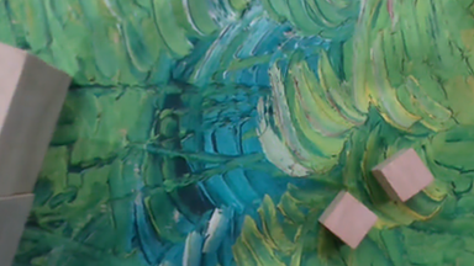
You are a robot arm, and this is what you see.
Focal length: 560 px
Is a left pan the correct fix for the smaller block at 404,176 being off-centre? no
Is there more horizontal room between the smaller block at 404,176 and the right edge of the photo than between it and the left edge? no
